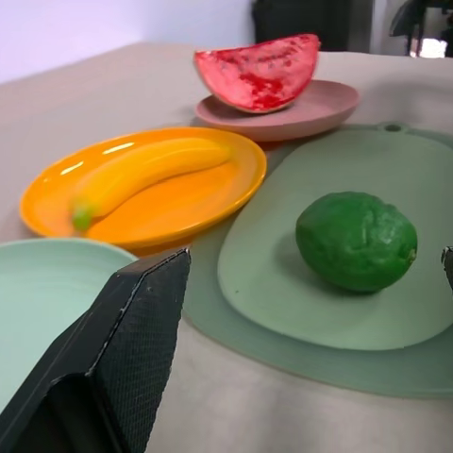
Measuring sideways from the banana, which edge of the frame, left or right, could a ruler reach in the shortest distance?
left
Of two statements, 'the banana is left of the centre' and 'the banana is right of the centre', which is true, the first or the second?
the first
